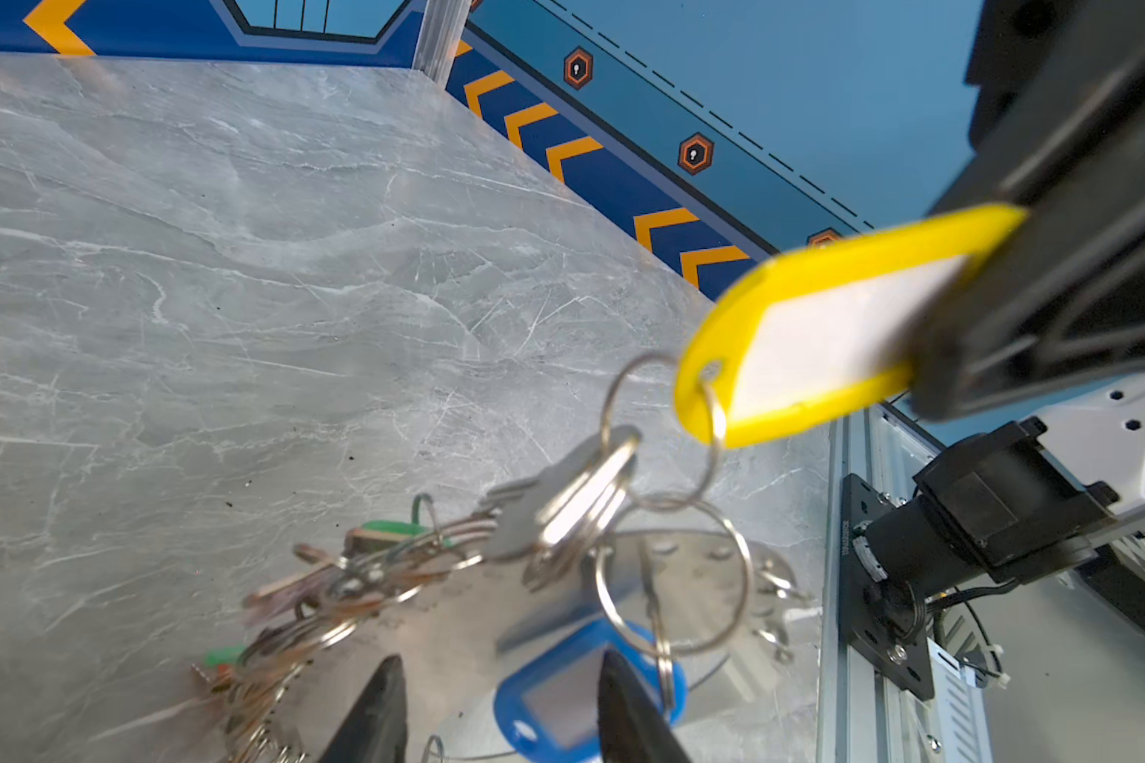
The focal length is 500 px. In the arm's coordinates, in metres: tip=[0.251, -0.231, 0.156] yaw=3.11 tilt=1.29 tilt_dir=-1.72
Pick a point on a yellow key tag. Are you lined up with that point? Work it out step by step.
Yellow key tag: pixel (804, 336)
Spot straight below the gripper: (498, 684)
Offset right in the image: about 0.002 m
Offset up in the image: about 0.009 m
Image right, in the arm's axes = (cos(yaw), sin(yaw)) = (cos(3.11), sin(3.11)) = (-1.000, 0.032)
Image up, in the arm's axes = (-sin(yaw), cos(yaw)) = (-0.032, -1.000)
Move = offset right * image right + offset up * image up = 0.002 * (-1.000, 0.032) + 0.009 * (-0.032, -1.000) = (-0.002, -0.009) m
Target = tip + move = (0.251, -0.231) + (-0.002, -0.009) = (0.249, -0.240) m
Distance to move = sqrt((-0.002)^2 + (-0.009)^2) = 0.009 m
Lined up (within 0.02 m)? 0.009 < 0.02, so yes
